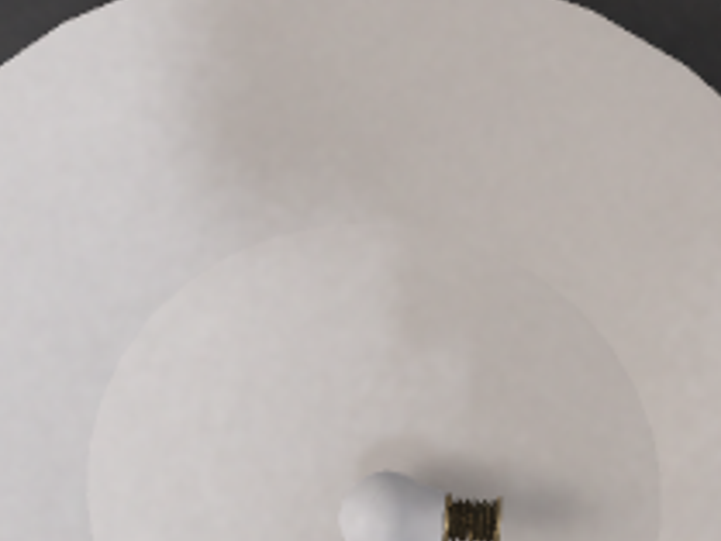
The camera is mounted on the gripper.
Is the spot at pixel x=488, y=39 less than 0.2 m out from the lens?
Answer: yes
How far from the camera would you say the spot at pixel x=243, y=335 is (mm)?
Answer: Looks like 173 mm.
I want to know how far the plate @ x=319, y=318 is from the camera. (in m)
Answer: The depth is 0.169 m.
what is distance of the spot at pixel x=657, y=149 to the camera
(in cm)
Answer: Its depth is about 14.1 cm.
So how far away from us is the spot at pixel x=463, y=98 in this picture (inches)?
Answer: I'd say 5.9 in.
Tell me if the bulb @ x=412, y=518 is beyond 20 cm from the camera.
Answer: no
